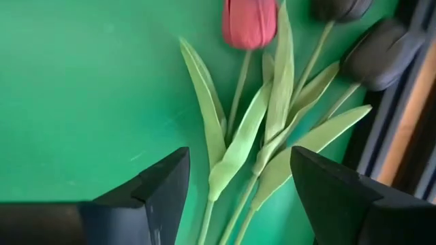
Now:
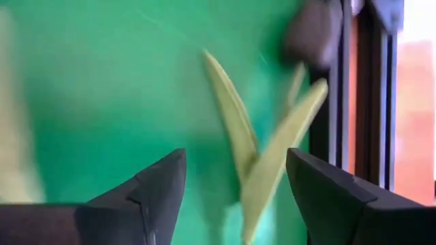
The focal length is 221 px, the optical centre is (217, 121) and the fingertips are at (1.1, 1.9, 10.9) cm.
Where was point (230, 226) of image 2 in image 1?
[244, 195]
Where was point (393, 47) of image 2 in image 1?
out of view
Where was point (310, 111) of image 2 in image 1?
[347, 128]
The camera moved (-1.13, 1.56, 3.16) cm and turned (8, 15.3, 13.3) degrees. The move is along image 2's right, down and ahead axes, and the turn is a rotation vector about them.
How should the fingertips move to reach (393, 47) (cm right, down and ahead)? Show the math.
In image 1: out of view, so can't triangulate
Depth by eye: about 18.1 cm
Right of the camera: about 14.6 cm
Down from the camera: about -6.1 cm
From the fingertips = (right, down, depth) - fingertips = (14.6, -6.1, 18.1) - (1.1, 1.9, 10.9) = (13.5, -8.0, 7.2) cm
Between the fingers? no
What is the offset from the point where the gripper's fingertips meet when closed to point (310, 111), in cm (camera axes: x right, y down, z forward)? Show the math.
In image 1: (347, 128)
Lens distortion: small
Corrected for the turn = (347, 128) rotated by (-8, -15.3, -13.3) degrees = (279, 136)
Disparity in x = 279 - 310 = -31 px
Pixels from centre = 279 - 217 = 62 px
Depth = (focal length * move right - pixels from centre * move ahead) / disparity = (221 * (-1.13) - 62 * 3.16) / (-31) = (-249.73 - 195.92) / (-31) = -445.65 / (-31) = 14.4 cm
Right of the camera = (x - centre x) * depth / focal length = (310 - 217) * 14.4 / 221 = 6.1 cm
Down from the camera = (y - centre y) * depth / focal length = (111 - 121) * 14.4 / 221 = -0.7 cm
From the fingertips = (right, down, depth) - fingertips = (6.1, -0.7, 14.4) - (1.1, 1.9, 10.9) = (5.0, -2.6, 3.5) cm
Between the fingers? no
